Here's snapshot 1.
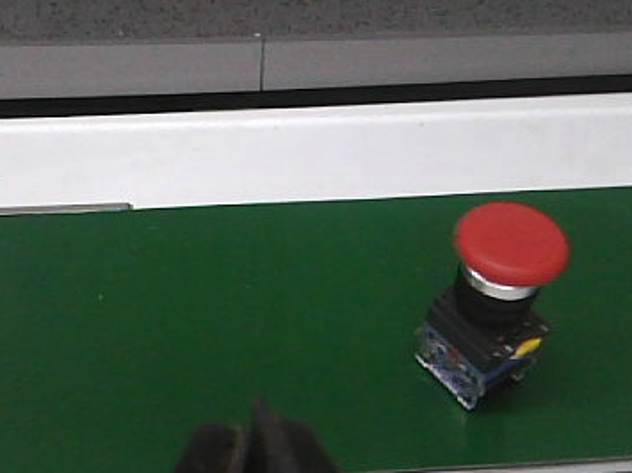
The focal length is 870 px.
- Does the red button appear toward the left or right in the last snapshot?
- right
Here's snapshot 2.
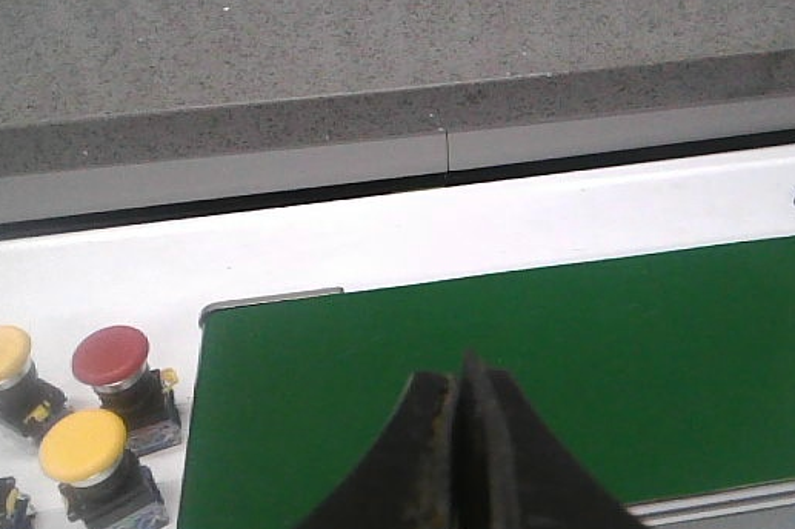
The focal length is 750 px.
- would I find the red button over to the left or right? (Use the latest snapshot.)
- left
